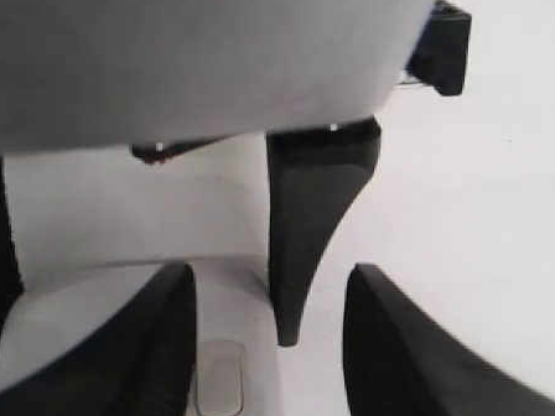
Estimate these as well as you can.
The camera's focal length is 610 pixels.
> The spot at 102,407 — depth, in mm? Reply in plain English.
Roughly 71 millimeters from the viewpoint.
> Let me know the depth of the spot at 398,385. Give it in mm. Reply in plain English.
Somewhere near 89 millimeters.
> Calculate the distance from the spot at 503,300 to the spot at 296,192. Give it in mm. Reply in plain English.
112 millimeters or so.
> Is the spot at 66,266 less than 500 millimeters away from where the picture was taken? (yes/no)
Yes
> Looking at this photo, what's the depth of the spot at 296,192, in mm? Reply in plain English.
133 millimeters, roughly.
